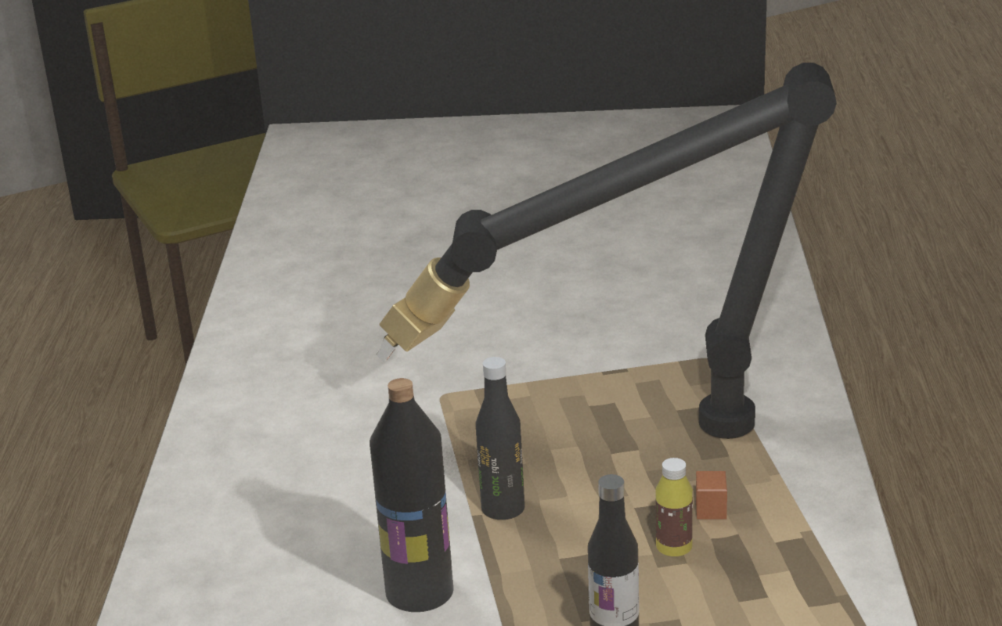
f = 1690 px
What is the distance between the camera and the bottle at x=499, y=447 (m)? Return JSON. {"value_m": 2.24}
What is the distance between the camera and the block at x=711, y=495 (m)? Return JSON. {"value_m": 2.25}
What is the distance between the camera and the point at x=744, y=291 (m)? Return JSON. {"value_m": 2.33}
